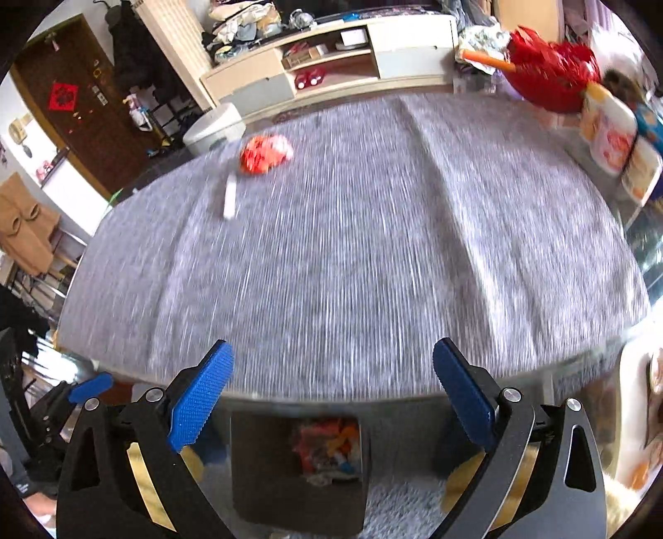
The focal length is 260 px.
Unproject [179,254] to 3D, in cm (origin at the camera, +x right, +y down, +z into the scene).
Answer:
(-18.5, -2.2, 27.2)

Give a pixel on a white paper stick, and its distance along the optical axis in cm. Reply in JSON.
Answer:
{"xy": [228, 200], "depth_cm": 27.8}

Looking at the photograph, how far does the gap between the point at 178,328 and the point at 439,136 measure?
1.172 ft

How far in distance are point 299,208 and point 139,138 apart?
8.452ft

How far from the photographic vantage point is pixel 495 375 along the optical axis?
127 millimetres

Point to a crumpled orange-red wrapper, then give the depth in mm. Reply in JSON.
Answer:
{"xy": [265, 154], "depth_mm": 277}

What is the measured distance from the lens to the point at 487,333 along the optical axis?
0.460 feet

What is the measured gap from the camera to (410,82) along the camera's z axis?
1102 millimetres

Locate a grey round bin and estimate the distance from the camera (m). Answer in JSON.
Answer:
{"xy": [214, 126], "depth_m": 1.013}

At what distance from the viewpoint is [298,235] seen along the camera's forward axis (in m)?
0.231

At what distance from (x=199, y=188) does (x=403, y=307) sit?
0.343 meters

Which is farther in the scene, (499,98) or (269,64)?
(269,64)

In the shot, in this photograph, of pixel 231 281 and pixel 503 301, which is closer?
pixel 503 301

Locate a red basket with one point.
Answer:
[551,65]

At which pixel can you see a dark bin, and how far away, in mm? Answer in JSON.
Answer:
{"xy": [298, 464], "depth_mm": 418}

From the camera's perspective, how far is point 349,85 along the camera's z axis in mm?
1159

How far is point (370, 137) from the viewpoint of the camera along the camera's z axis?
0.283 metres

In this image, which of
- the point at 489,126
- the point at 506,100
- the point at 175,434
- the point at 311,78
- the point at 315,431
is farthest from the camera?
the point at 311,78

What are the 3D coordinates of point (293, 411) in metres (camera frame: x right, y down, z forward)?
(-0.026, 0.099, 0.161)

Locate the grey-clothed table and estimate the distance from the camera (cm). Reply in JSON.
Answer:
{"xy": [352, 249], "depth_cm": 20.7}

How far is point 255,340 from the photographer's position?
0.190 metres

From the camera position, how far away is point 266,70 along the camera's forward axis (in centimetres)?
107.5

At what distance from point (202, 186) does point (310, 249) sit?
9.66 inches
